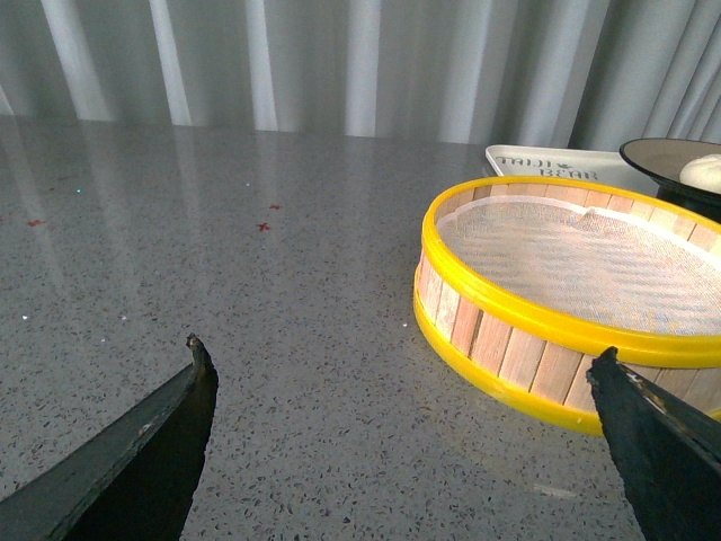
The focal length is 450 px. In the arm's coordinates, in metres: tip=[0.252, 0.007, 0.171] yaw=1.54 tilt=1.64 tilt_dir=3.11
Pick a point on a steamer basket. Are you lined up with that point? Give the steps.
Steamer basket: pixel (530, 339)
Spot straight below the gripper: below the picture
Offset right in the picture ≈ 0.081 m
Offset up in the picture ≈ 0.110 m
Picture right, in the arm's axes = (cos(yaw), sin(yaw)) = (cos(1.54), sin(1.54)) = (0.031, 1.000)
Picture up, in the arm's axes = (-sin(yaw), cos(yaw)) = (-1.000, 0.031)
Move = offset right × picture right + offset up × picture up = 0.081 × (0.031, 1.000) + 0.110 × (-1.000, 0.031) = (-0.107, 0.084) m
Goal = tip + move = (0.252, 0.007) + (-0.107, 0.084) = (0.145, 0.091) m
Length of the move = √((-0.107)² + 0.084²) = 0.136 m
Lined up (within 0.02 m)? 0.136 ≥ 0.02, so no
